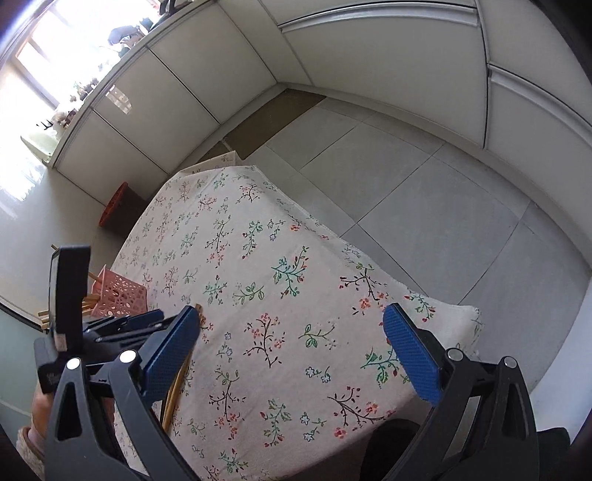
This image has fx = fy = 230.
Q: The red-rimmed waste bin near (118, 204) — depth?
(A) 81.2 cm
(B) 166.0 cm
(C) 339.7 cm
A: A
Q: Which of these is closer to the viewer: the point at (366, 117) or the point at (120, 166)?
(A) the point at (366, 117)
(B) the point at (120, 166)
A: A
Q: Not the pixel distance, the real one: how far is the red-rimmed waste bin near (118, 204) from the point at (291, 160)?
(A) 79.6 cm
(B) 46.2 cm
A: A
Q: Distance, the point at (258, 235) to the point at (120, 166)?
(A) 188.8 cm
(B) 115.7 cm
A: B
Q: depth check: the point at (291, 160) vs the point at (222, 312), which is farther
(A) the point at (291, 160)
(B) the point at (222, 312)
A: A
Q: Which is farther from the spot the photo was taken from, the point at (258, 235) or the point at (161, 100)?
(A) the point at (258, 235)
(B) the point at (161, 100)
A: B
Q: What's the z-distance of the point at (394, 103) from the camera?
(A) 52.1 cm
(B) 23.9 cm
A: A
